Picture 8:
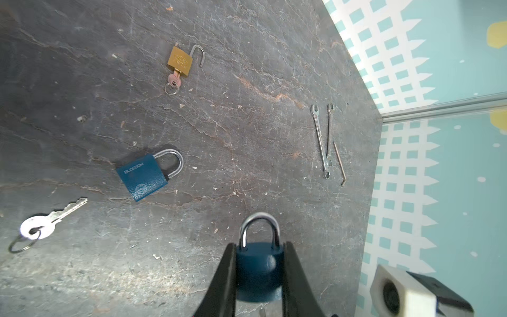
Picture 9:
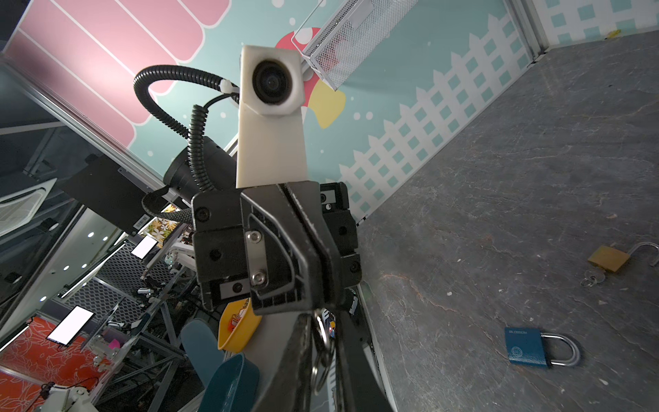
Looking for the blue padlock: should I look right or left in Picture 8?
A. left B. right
A. left
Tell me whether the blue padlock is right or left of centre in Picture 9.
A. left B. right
B. right
